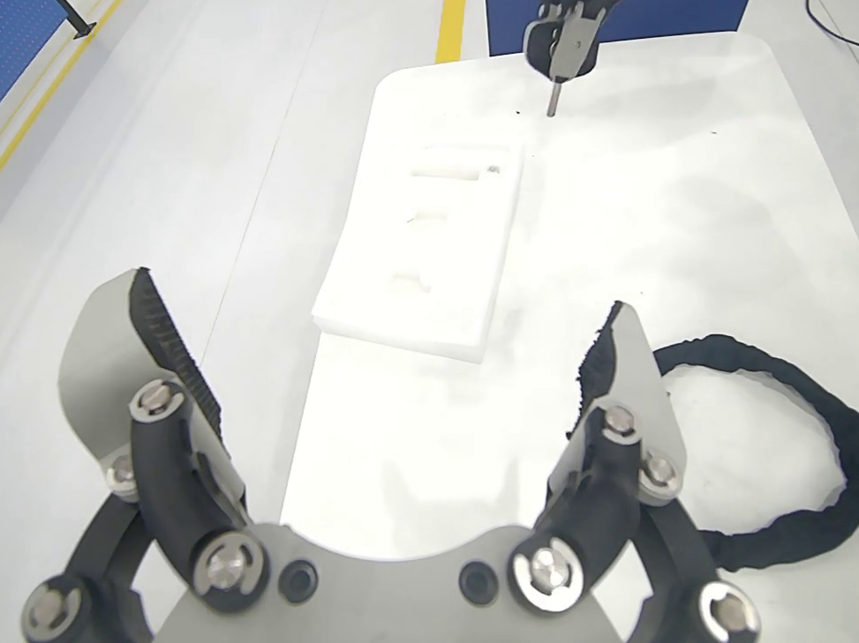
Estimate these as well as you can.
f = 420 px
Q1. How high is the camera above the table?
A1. Approx. 45.0 cm

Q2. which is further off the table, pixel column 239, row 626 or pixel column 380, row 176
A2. Pixel column 239, row 626

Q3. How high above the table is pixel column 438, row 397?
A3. Approx. 0.0 cm

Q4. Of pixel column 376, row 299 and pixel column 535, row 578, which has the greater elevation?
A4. Pixel column 535, row 578

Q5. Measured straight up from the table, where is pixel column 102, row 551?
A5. Approx. 37.8 cm

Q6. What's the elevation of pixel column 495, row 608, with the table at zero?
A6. Approx. 37.8 cm

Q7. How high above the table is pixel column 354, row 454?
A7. Approx. 0.0 cm

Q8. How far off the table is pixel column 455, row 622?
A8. Approx. 38.1 cm

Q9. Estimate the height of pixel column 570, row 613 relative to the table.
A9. Approx. 37.6 cm

